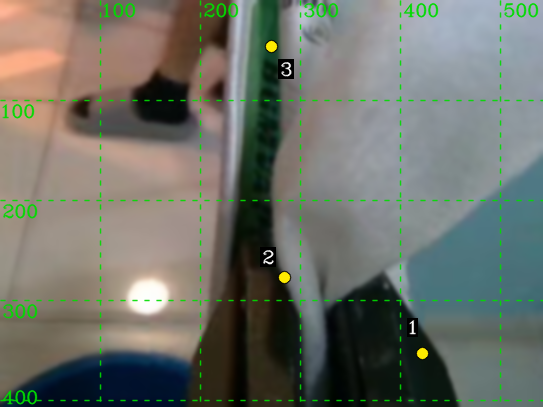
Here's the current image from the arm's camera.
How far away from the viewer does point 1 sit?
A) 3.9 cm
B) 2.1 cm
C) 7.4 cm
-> C
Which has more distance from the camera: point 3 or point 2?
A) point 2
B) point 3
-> B
